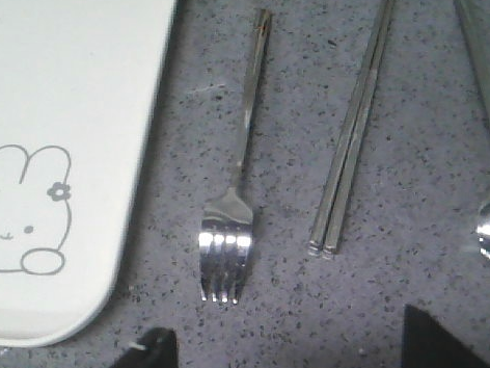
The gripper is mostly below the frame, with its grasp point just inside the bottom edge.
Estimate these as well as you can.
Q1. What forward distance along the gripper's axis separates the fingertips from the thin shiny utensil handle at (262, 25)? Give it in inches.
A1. 9.2 in along the approach axis.

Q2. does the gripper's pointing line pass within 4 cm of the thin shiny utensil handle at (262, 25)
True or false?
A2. false

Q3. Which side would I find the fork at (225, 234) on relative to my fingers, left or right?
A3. That's left.

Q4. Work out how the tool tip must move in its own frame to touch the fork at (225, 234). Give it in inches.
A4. The hand-frame displacement from the fingertips to the fork at (225, 234) is 1.2 in to the left, 0.8 in down and 5.0 in forward.

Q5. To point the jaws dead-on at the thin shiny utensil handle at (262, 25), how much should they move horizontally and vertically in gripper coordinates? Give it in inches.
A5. Shift 0.7 in to the left and 2.9 in up.

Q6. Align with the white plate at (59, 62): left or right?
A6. Hmm, left.

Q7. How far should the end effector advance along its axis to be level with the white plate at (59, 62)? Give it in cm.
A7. The white plate at (59, 62) is 21.1 cm ahead.

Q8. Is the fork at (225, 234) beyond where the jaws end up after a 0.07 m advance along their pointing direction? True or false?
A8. true

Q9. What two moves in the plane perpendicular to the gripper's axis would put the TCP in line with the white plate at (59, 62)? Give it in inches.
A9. Aligning the claw with the white plate at (59, 62) in gripper coordinates takes 5.2 in to the left and 2.1 in up.

